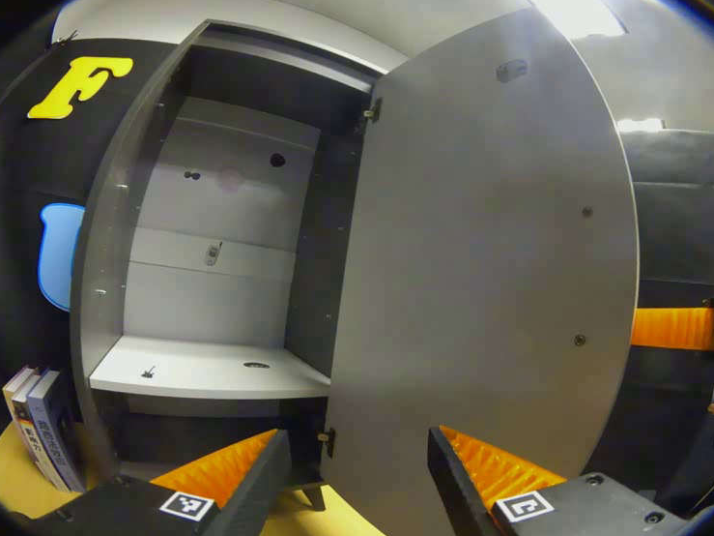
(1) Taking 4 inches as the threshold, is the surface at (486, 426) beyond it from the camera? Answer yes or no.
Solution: Yes
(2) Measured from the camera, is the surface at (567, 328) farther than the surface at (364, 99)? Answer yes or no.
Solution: No
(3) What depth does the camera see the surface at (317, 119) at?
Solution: Approximately 26.1 inches.
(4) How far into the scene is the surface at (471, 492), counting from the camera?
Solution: It's about 2.8 inches away.
